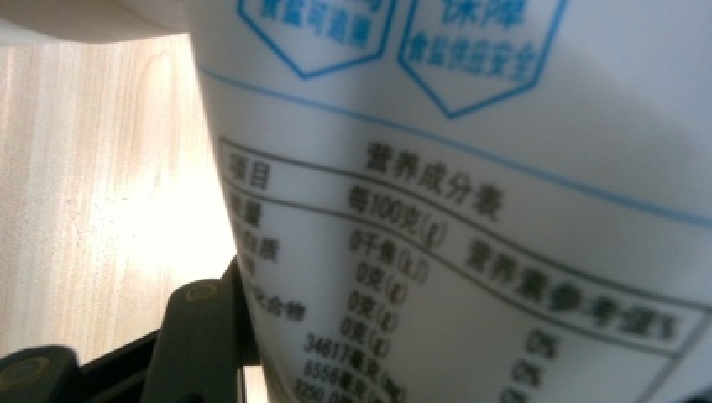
Report the depth value at point x=198, y=165. (in millimetres) Just the number. -> 216
Report the depth value at point x=66, y=106. (in millimetres) Just the number. -> 130
Report the depth value at point x=143, y=272. (in millimetres) Just the number. -> 167
